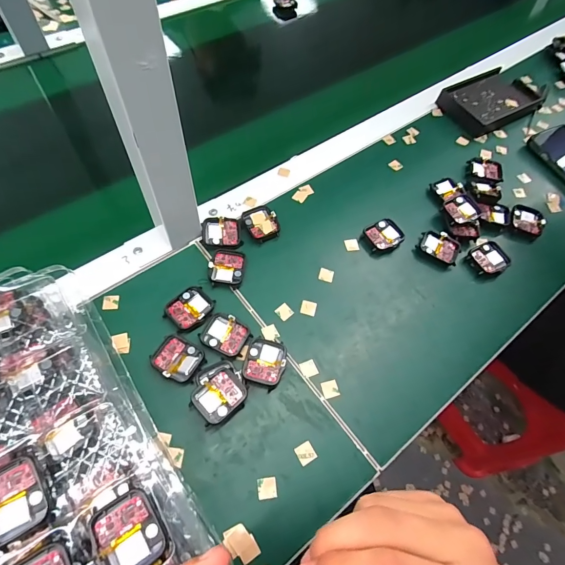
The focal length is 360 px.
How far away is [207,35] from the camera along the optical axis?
1057mm

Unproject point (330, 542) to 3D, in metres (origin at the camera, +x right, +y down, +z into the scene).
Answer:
(0.024, 0.128, 0.176)

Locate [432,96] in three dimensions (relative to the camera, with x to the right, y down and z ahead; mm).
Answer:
(230, -286, 562)

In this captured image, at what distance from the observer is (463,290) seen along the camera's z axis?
0.414m

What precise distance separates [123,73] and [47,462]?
0.263m

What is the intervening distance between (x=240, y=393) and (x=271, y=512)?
9.8 cm

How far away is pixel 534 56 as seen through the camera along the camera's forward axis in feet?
2.050

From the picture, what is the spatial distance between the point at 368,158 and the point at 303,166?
3.72 inches

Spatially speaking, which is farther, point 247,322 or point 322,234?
point 322,234

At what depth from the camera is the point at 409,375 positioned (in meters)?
0.356

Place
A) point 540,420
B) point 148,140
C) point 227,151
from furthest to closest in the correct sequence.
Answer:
point 540,420 → point 227,151 → point 148,140

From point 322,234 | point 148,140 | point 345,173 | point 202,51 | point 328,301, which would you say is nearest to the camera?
point 148,140

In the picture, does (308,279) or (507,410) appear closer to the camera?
(308,279)

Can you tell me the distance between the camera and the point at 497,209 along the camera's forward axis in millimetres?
463

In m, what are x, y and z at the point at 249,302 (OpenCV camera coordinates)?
(-0.036, 0.021, 0.382)

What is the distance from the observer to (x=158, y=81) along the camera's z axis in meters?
0.253

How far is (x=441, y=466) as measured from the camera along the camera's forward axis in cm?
100.1

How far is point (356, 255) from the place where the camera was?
42.3cm

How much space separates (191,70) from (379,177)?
867 millimetres

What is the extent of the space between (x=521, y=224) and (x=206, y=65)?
1.000 m

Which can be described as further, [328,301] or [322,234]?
[322,234]

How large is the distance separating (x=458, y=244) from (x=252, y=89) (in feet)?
3.094

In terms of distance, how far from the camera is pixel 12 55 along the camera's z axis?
55.2 cm
